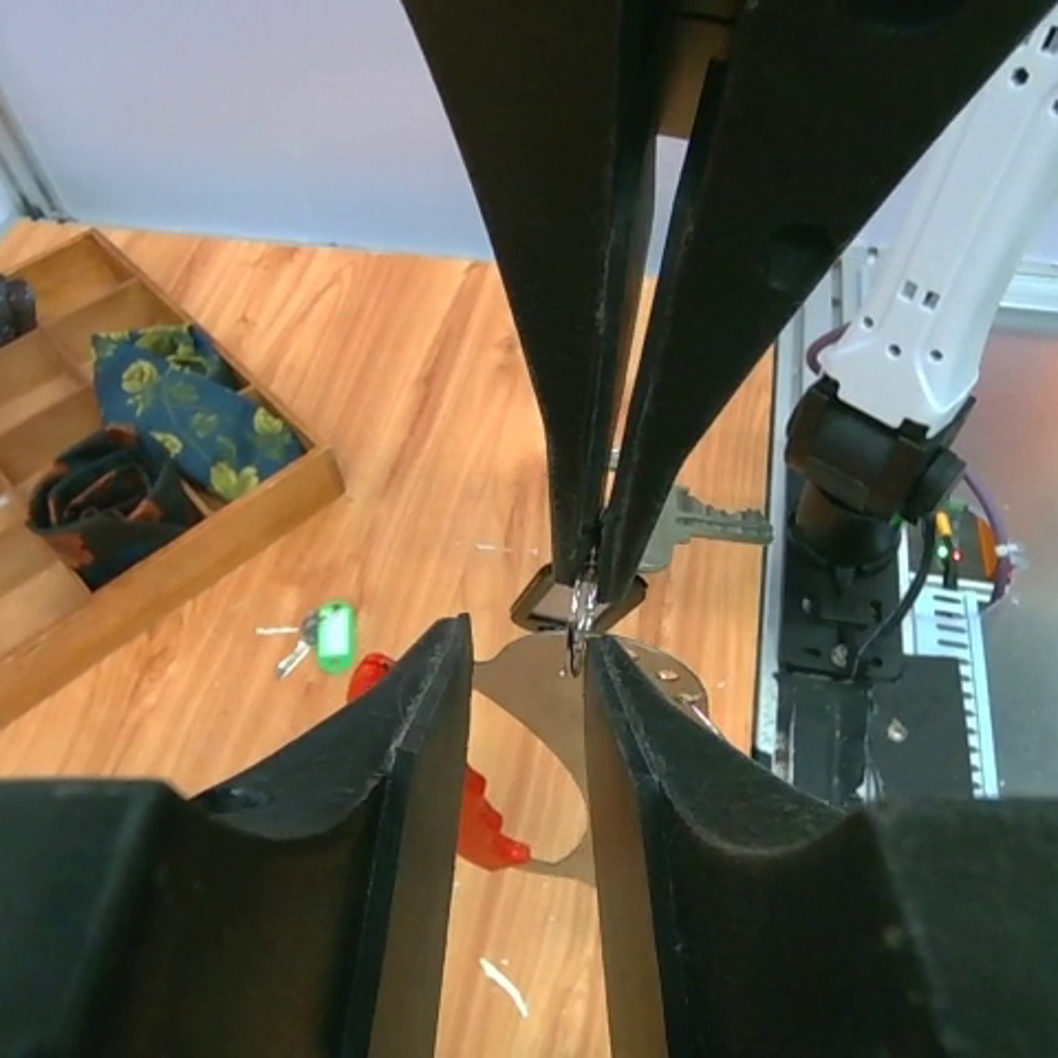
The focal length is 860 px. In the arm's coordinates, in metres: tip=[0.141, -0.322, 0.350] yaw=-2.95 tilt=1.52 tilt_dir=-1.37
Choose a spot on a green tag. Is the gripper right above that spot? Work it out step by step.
Green tag: at (338, 616)
Where the gripper would land: (573, 989)
Gap right in the picture ≈ -0.146 m
Gap up in the picture ≈ 0.205 m
Picture right, in the arm's axes = (cos(yaw), sin(yaw)) = (cos(-2.95), sin(-2.95)) = (-0.982, -0.190)
Picture up, in the arm's axes = (-sin(yaw), cos(yaw)) = (0.190, -0.982)
Move = gap right × picture right + gap up × picture up = -0.146 × (-0.982, -0.190) + 0.205 × (0.190, -0.982) = (0.182, -0.174) m
Target = tip + move = (0.141, -0.322) + (0.182, -0.174) = (0.323, -0.496) m
Length of the move = √(0.182² + (-0.174)²) = 0.252 m
Lined up (within 0.02 m)? 0.252 ≥ 0.02, so no
